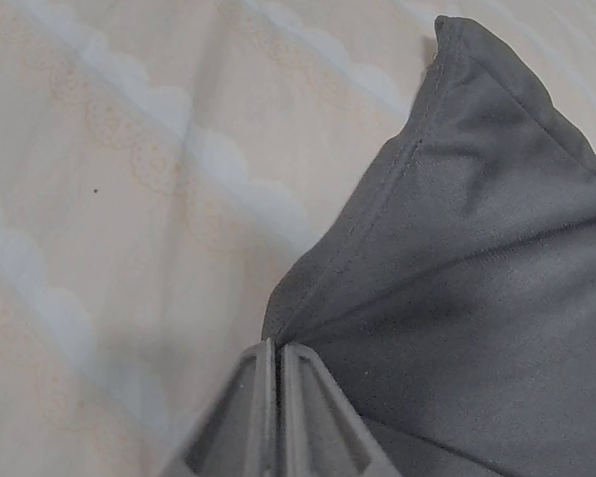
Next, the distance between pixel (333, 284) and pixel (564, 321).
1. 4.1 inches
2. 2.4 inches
1. 4.1 inches
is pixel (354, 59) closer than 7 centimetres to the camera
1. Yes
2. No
2. No
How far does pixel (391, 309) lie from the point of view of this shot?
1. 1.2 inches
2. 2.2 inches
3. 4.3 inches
3. 4.3 inches
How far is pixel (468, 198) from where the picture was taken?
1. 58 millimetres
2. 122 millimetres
2. 122 millimetres
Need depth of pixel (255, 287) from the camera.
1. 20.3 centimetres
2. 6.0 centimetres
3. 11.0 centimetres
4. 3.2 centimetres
3. 11.0 centimetres
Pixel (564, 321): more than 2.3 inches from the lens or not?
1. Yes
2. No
1. Yes
